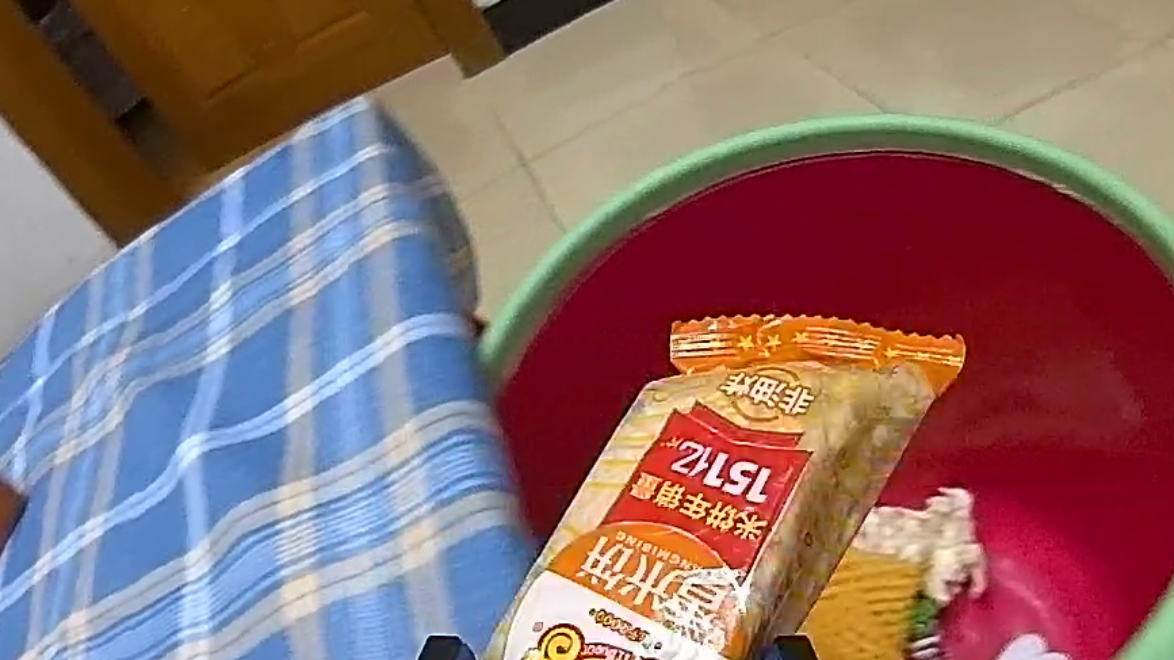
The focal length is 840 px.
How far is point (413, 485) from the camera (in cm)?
22.7
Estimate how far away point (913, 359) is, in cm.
13.9
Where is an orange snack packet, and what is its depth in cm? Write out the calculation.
Pixel: (699, 588)
Edges: (569, 505), (798, 626)
Apparent span = √((798 − 569)² + (626 − 505)²) = 259 px
Physical span ≈ 3.9 cm
Depth = focal length × physical span / apparent span = 840 × 3.9 / 259 = 12.6 cm
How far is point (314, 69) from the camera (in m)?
1.832
